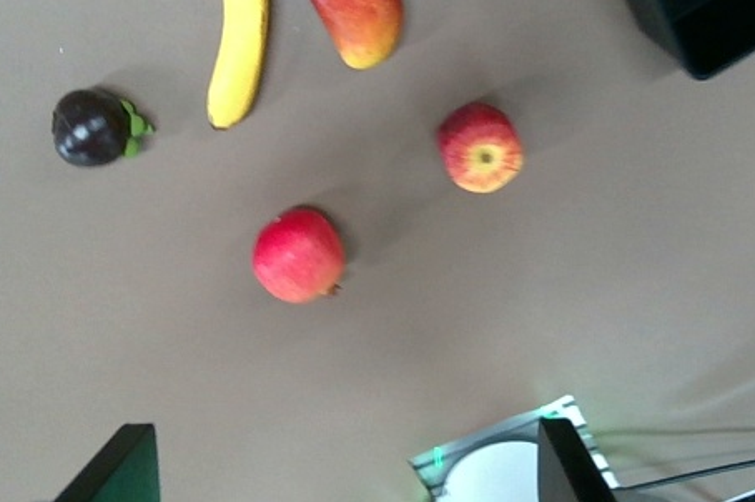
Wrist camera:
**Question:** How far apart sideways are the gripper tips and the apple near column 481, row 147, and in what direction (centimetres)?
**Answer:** right 7.9 cm

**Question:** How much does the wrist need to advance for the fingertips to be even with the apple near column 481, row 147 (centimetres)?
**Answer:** 34.8 cm

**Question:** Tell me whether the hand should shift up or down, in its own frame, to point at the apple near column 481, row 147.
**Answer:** up

